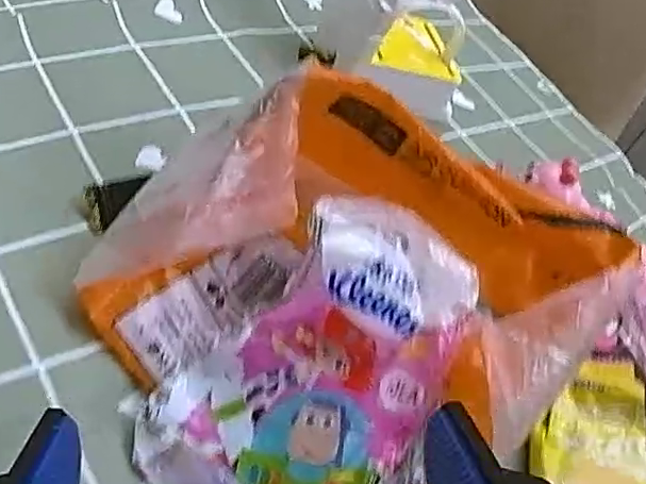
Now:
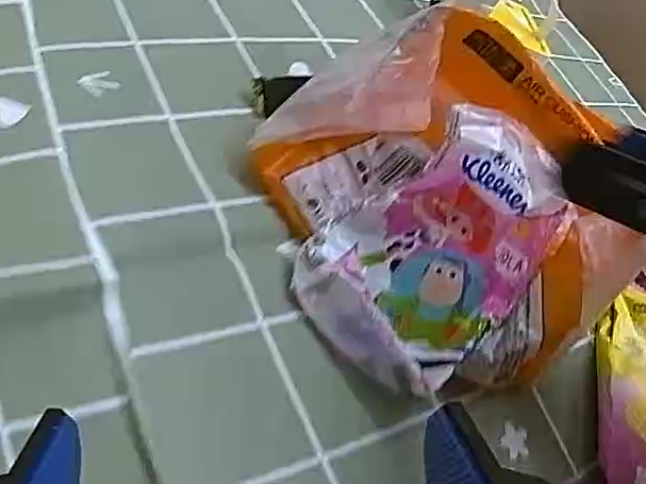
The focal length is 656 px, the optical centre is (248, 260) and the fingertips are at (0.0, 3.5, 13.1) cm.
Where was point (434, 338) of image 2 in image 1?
out of view
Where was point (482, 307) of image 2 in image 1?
[368, 456]
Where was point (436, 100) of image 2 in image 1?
[302, 188]
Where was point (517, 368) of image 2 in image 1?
out of view
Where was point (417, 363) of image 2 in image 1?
out of view
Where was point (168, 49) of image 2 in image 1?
out of view
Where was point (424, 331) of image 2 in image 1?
out of view
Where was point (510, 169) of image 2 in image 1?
[392, 280]
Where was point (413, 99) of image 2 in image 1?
[269, 196]
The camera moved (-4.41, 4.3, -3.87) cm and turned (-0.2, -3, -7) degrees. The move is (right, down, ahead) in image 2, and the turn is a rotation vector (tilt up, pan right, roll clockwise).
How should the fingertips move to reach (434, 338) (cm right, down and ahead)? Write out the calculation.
In image 1: out of view, so can't triangulate
Estimated depth ≈ 21.1 cm
Right of the camera ≈ 6.2 cm
Down from the camera ≈ 2.6 cm
From the fingertips = (right, down, depth) − fingertips = (6.2, 2.6, 21.1) − (0.0, 3.5, 13.1) = (6.2, -0.9, 8.0) cm
Between the fingers? no
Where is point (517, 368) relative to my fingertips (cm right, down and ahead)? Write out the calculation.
In image 1: out of view, so can't triangulate
Estimated depth ≈ 21.5 cm
Right of the camera ≈ 9.5 cm
Down from the camera ≈ 3.8 cm
From the fingertips = (right, down, depth) − fingertips = (9.5, 3.8, 21.5) − (0.0, 3.5, 13.1) = (9.5, 0.3, 8.4) cm
Between the fingers? no
